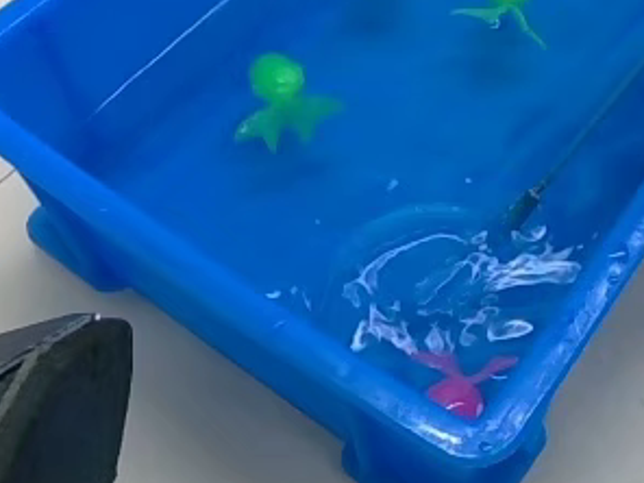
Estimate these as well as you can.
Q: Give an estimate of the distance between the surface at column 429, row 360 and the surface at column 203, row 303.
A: approximately 2.9 inches
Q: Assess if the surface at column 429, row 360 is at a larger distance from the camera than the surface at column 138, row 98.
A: no
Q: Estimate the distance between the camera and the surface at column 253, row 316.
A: approximately 7.3 inches
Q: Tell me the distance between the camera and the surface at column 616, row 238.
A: approximately 7.5 inches
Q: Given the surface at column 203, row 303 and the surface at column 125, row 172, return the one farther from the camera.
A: the surface at column 125, row 172
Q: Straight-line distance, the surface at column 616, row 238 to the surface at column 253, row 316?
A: approximately 3.3 inches
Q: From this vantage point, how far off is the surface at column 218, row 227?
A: approximately 10.6 inches
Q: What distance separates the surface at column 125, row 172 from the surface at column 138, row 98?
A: approximately 1.0 inches
